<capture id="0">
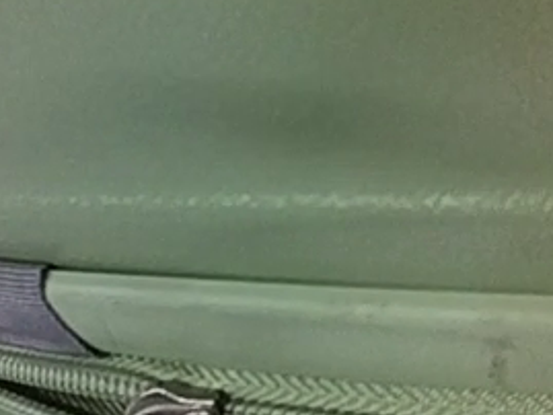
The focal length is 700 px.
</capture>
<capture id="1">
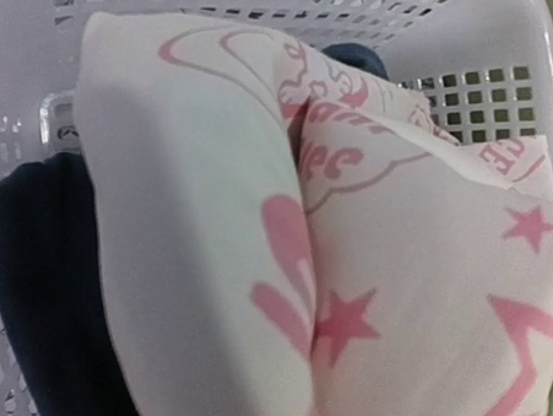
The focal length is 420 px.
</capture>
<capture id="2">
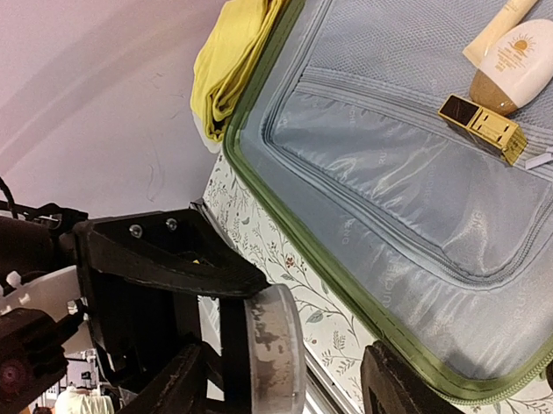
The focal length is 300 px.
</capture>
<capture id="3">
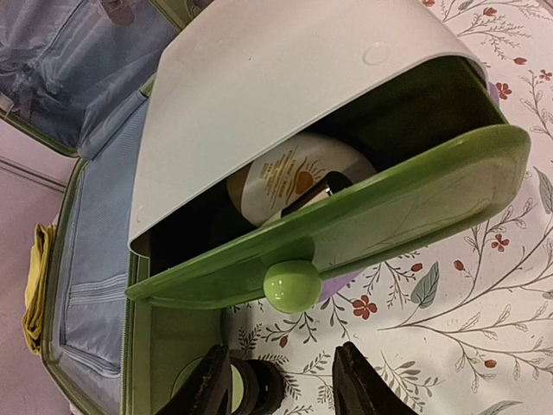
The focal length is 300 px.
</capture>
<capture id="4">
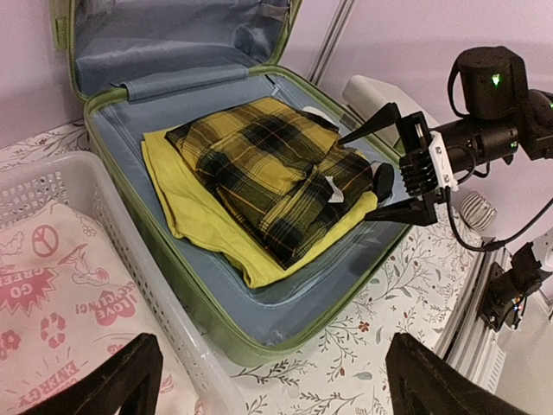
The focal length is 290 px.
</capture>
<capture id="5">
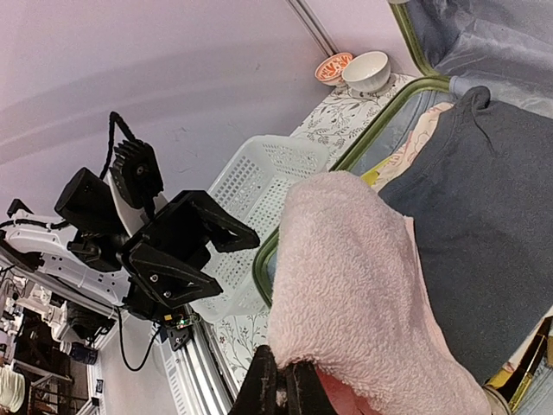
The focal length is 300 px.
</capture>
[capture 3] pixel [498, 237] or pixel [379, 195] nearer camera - Pixel [379, 195]
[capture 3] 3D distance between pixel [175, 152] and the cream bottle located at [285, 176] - 2 inches
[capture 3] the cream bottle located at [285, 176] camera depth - 6 inches
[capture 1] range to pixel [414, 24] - 7 inches
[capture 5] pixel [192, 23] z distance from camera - 23 inches
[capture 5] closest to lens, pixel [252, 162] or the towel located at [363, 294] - The towel located at [363, 294]
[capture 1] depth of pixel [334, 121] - 4 inches
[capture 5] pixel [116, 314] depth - 32 inches
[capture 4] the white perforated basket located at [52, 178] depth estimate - 11 inches
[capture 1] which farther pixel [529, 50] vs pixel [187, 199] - Pixel [529, 50]
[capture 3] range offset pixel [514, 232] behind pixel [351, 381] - 3 inches
